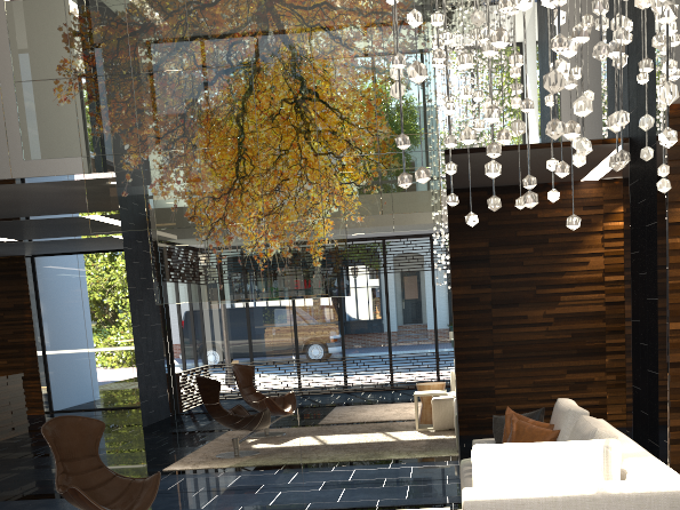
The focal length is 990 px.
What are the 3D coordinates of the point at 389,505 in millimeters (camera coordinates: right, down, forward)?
(375, 1930, 7513)

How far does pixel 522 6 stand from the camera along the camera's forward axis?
2664 mm

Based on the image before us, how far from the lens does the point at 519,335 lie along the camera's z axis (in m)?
11.4

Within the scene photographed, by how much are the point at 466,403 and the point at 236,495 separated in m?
3.83

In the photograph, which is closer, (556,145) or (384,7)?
(384,7)

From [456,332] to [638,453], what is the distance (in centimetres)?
637

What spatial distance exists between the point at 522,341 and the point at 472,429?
1173 mm

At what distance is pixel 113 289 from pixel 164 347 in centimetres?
978

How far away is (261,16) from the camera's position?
26.0ft

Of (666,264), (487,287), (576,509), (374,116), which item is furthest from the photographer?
(487,287)

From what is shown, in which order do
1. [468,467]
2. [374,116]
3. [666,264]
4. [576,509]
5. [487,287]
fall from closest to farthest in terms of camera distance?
[576,509], [468,467], [666,264], [374,116], [487,287]

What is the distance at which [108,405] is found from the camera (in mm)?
18202

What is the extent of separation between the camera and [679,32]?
6.75m

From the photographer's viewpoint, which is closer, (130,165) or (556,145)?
(130,165)

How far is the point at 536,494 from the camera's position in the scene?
424 centimetres

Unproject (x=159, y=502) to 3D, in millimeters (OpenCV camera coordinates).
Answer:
(-1565, 2094, 8334)

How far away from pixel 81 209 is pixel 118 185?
385 centimetres

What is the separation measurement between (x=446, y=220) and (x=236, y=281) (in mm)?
1939

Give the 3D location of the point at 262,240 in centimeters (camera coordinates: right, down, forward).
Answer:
(-59, -9, 784)

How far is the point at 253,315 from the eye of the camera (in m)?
8.76

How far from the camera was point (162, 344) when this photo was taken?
8829 millimetres

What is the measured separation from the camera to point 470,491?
4363mm

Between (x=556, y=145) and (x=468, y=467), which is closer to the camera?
(x=468, y=467)
